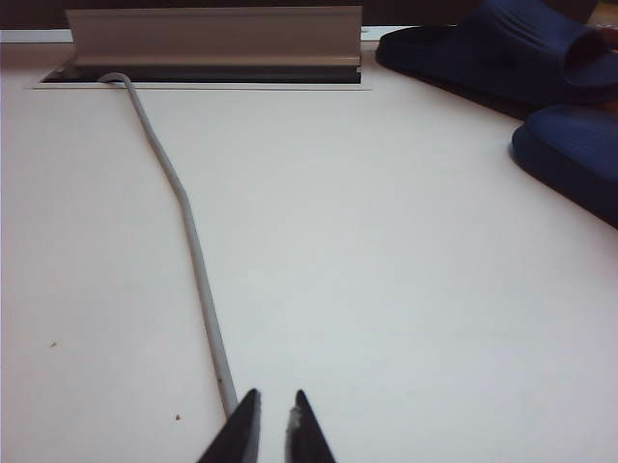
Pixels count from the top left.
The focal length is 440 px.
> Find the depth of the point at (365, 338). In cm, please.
23.4 cm.
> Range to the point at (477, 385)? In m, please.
0.211 m.
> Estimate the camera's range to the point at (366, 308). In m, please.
0.249 m.
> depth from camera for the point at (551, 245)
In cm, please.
28.4 cm.
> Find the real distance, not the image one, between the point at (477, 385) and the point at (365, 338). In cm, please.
5.8 cm.
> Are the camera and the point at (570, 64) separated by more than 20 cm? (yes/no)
Yes.
